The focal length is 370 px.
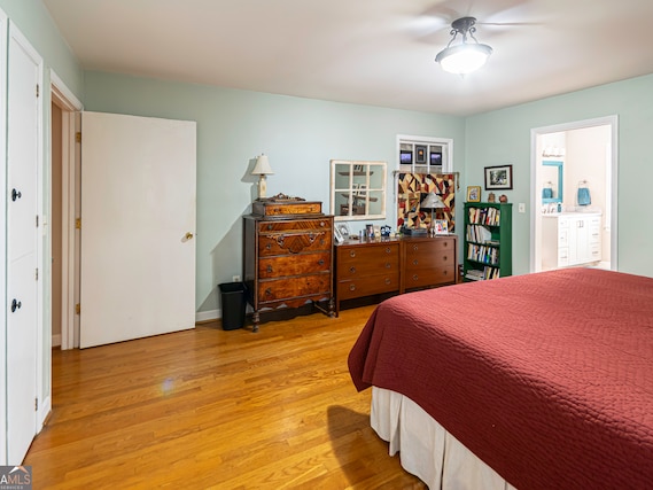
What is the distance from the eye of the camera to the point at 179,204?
352 cm

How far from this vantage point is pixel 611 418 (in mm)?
956

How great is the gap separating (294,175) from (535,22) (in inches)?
103

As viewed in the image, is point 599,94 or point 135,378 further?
point 599,94

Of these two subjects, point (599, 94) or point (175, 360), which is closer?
point (175, 360)

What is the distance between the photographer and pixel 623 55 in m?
2.98

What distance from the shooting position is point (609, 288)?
7.16 feet

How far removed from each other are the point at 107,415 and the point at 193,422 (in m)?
0.55

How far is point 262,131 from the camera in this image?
402cm

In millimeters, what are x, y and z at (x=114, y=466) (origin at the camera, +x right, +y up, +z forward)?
(-1039, -1084, 1791)

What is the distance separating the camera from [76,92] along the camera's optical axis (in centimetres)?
307

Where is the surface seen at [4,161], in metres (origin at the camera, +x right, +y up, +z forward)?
(-1.38, 0.36, 1.57)

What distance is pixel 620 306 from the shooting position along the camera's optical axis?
1.83 metres

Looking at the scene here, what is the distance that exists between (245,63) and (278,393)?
8.75 feet

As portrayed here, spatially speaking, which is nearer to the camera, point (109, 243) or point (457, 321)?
point (457, 321)

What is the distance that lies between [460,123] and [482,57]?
3.09 m

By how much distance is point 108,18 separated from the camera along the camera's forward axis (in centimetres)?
239

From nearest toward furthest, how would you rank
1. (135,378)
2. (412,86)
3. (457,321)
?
(457,321)
(135,378)
(412,86)

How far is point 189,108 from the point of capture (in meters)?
3.69

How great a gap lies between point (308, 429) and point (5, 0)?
8.28 ft

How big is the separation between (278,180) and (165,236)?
1345 mm

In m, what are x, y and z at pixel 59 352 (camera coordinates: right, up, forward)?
(-2.27, -0.91, 3.10)

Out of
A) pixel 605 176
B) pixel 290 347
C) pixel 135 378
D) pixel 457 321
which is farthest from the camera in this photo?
pixel 605 176
